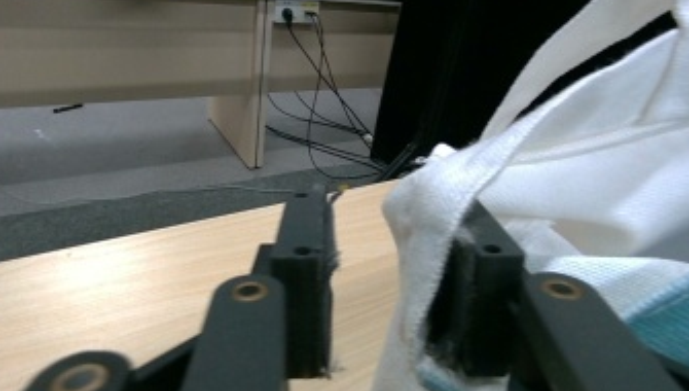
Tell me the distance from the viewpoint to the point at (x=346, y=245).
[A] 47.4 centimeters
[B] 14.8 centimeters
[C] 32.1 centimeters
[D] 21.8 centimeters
A
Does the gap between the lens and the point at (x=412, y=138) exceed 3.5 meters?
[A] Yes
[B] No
B
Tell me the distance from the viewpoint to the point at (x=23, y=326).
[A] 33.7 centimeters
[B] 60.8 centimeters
A
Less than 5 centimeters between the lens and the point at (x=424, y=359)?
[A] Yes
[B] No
B
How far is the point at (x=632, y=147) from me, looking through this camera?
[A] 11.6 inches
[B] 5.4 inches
B
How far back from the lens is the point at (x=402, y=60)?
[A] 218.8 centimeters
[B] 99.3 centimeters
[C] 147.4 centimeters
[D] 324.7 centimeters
C
